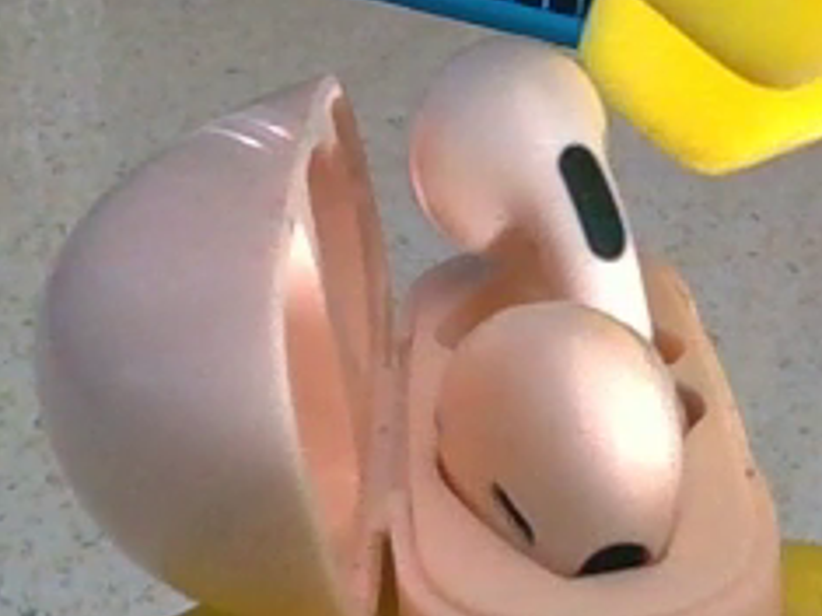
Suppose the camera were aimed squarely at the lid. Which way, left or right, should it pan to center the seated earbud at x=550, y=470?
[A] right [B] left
A
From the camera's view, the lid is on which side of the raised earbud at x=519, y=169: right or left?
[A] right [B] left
B
